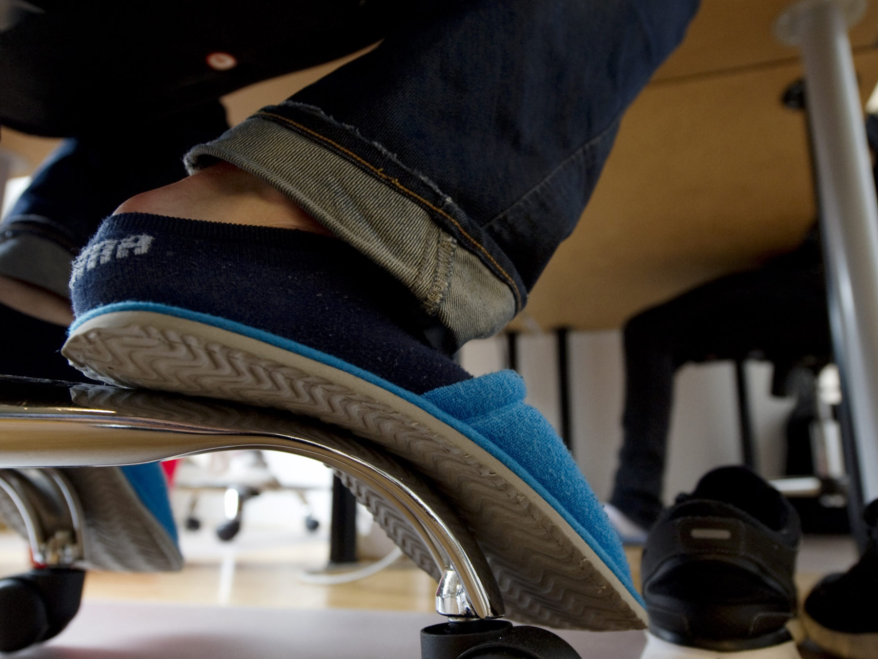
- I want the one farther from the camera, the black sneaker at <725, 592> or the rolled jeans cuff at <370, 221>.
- The black sneaker.
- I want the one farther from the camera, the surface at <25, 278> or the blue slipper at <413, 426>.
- The surface at <25, 278>.
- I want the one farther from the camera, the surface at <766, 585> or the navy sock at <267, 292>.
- The surface at <766, 585>.
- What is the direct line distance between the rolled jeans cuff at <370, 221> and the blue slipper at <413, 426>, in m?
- About 0.084 m.
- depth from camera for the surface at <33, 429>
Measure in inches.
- About 11.1 in.
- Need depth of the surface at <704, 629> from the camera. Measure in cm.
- About 42.4 cm.
